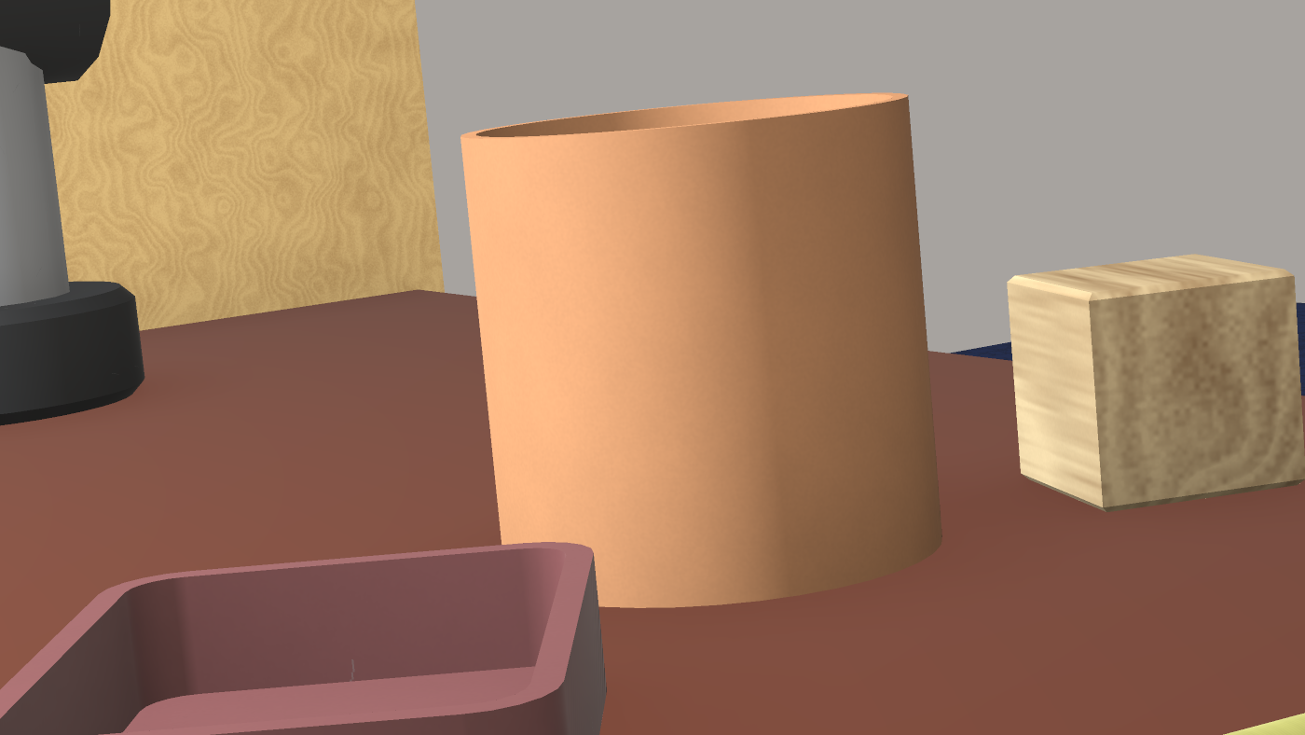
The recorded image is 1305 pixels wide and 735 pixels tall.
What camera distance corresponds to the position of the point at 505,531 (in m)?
0.517

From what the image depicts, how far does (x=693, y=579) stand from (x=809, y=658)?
4.9 cm

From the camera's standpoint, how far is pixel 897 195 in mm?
500

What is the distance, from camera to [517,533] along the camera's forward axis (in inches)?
20.06

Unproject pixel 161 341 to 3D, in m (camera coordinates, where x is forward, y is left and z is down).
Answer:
(0.994, 0.185, -0.010)

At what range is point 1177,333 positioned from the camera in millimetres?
534

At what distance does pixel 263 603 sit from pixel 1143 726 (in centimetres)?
14.9

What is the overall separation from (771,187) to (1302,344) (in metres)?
5.386

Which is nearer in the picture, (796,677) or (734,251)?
(796,677)

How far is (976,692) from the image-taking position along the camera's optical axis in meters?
0.413

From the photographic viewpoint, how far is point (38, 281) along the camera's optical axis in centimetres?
83.1

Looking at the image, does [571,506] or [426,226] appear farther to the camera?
[426,226]

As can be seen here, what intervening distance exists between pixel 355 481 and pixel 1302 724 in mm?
363

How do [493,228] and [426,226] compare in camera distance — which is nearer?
[493,228]

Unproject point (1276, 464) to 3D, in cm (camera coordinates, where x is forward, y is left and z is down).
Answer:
(54.2, -12.9, 2.0)

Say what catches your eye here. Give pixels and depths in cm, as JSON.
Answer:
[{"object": "mug", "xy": [708, 344], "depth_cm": 48.0}]

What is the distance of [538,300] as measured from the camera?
49.1cm

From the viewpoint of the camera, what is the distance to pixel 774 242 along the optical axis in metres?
0.480
